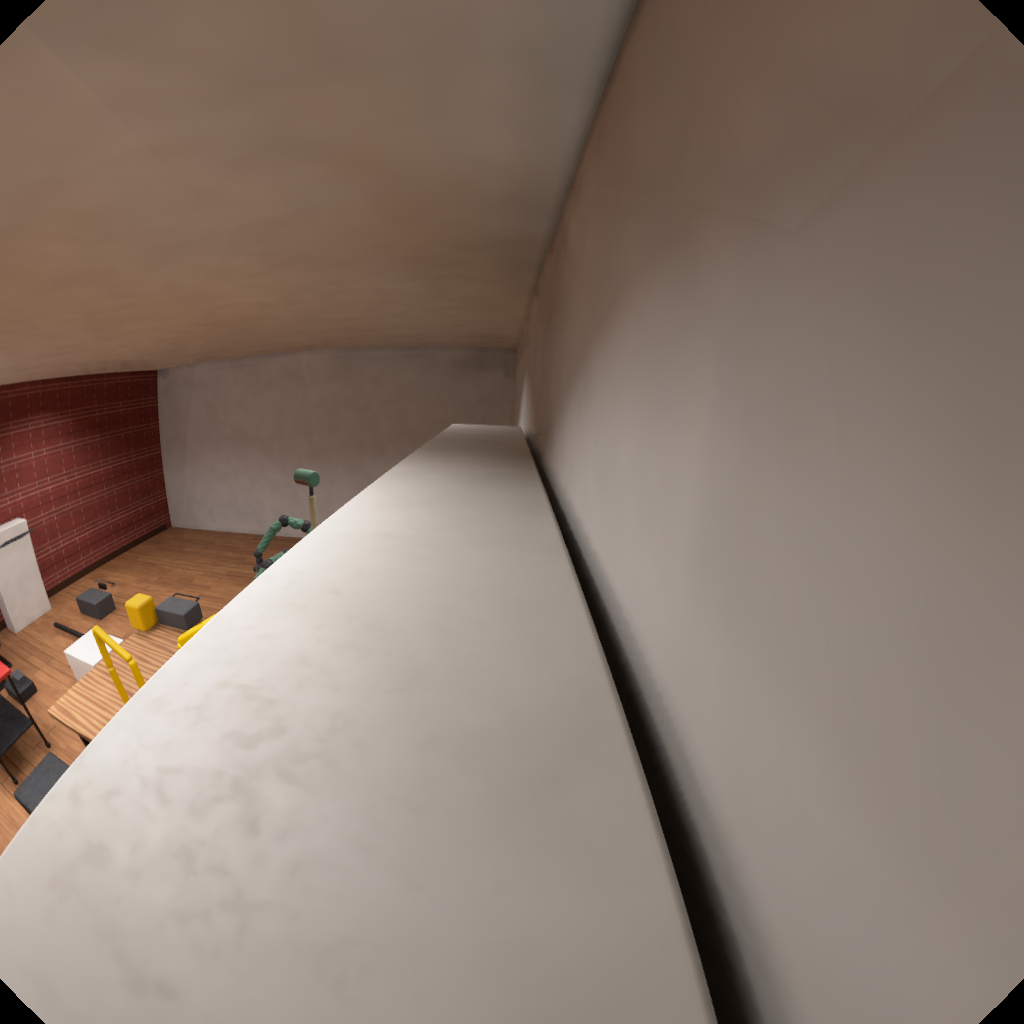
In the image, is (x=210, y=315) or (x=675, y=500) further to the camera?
(x=210, y=315)

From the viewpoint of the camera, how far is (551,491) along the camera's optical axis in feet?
3.89

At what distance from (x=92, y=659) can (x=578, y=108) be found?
16.303ft

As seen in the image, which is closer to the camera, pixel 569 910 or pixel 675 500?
pixel 569 910

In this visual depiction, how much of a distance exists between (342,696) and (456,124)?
102.6 centimetres

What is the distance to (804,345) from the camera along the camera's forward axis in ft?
0.52

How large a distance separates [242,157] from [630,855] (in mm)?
1334

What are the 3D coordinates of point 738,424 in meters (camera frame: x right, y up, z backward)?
(0.141, 0.054, -0.229)

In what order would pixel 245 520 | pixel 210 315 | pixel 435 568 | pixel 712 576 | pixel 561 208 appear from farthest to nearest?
pixel 245 520 > pixel 210 315 > pixel 561 208 > pixel 435 568 > pixel 712 576

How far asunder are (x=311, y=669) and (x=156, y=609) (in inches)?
141.41

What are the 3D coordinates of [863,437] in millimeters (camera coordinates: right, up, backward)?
(143, 30, -125)

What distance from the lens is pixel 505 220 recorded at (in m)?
1.19

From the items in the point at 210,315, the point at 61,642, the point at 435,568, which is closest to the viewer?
the point at 435,568

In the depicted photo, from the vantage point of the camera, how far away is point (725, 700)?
0.717 ft

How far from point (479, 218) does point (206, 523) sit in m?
8.08

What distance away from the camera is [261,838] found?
0.548ft

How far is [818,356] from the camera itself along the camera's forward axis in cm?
15.0

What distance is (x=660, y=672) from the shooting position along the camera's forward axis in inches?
12.94

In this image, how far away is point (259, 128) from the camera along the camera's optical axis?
0.49 meters

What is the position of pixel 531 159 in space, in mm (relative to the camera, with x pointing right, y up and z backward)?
(48, 863, -766)

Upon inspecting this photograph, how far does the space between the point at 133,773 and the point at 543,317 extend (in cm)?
183.9

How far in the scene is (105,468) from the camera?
4.68 m

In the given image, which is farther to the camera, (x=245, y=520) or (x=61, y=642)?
(x=245, y=520)
